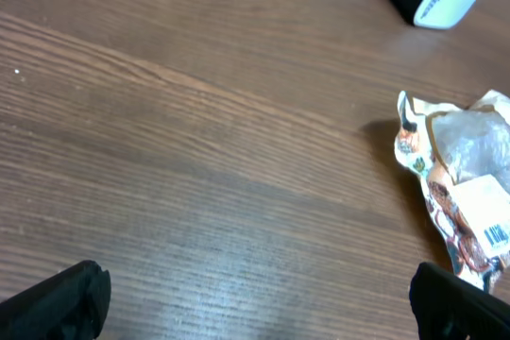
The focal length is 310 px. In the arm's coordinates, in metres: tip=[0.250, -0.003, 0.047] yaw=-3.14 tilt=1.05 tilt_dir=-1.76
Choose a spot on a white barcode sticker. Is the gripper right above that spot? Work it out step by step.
White barcode sticker: pixel (498, 221)
Where the gripper would land: (204, 308)
Gap right in the image ~ 0.191 m
Gap up in the image ~ 0.062 m
Image right, in the arm's axes = (cos(yaw), sin(yaw)) = (cos(-3.14), sin(-3.14)) = (-1.000, -0.002)
Image up, in the arm's axes = (-sin(yaw), cos(yaw)) = (0.002, -1.000)
Move = gap right * image right + gap up * image up = 0.191 * (-1.000, -0.002) + 0.062 * (0.002, -1.000) = (-0.191, -0.062) m
Goal = tip + move = (0.250, -0.003) + (-0.191, -0.062) = (0.059, -0.065) m
Distance to move = sqrt((-0.191)**2 + (-0.062)**2) = 0.201 m
Lined up (within 0.02 m)? 0.201 >= 0.02, so no
